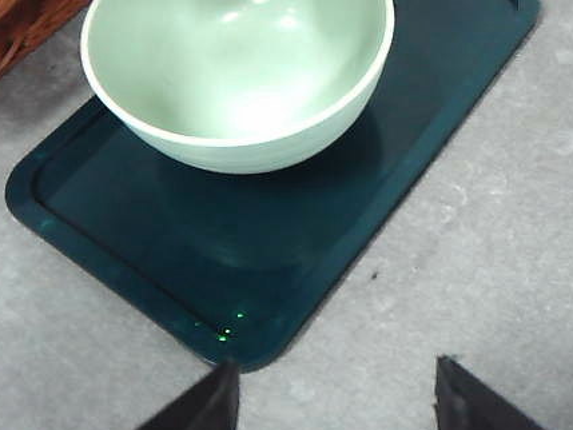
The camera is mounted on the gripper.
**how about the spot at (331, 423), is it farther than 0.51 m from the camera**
Nope.

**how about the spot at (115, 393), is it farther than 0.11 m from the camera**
Yep.

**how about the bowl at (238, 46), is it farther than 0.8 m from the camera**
Nope.

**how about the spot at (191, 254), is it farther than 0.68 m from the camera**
Nope.

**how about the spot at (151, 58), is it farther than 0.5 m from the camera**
Nope.

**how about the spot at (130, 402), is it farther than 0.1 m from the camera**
Yep.

